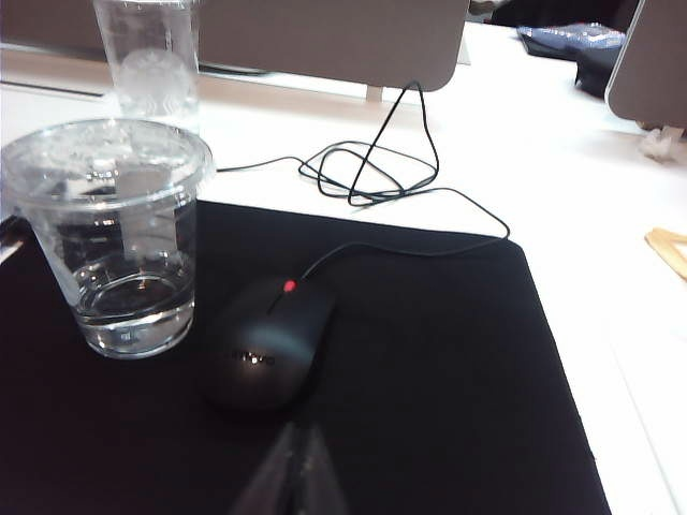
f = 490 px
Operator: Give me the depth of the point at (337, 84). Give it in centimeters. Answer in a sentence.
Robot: Relative to the camera, the point at (337, 84) sits at a depth of 72.2 cm.
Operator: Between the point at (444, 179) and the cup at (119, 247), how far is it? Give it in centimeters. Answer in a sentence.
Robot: The distance from the cup at (119, 247) to the point at (444, 179) is 34.9 cm.
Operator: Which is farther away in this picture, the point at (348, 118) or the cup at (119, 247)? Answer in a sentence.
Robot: Of the pair the point at (348, 118) and the cup at (119, 247), the one farther out is the point at (348, 118).
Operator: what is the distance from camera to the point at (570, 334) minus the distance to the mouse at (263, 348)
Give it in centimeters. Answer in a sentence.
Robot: The camera's distance to the point at (570, 334) is greater than its distance to the mouse at (263, 348) by 7.7 cm.
